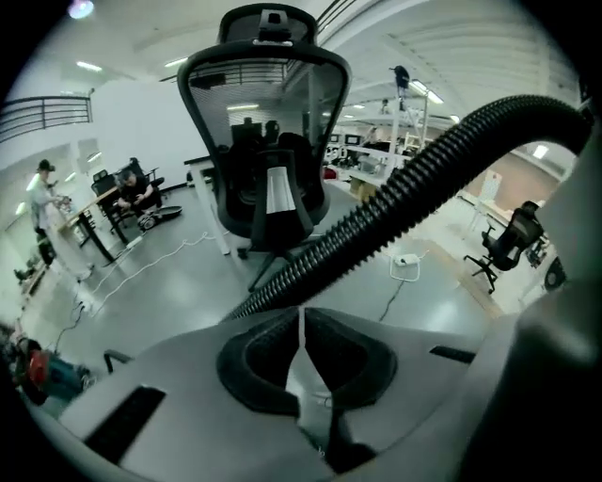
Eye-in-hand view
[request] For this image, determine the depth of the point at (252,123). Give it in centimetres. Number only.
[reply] 36.7
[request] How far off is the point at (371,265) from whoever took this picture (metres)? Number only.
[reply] 1.043
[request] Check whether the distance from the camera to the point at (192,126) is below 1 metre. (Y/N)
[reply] N
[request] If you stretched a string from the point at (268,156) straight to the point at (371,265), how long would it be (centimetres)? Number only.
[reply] 102.7
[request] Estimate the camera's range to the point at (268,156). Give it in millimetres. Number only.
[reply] 400
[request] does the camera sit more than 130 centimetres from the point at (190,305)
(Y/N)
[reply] N
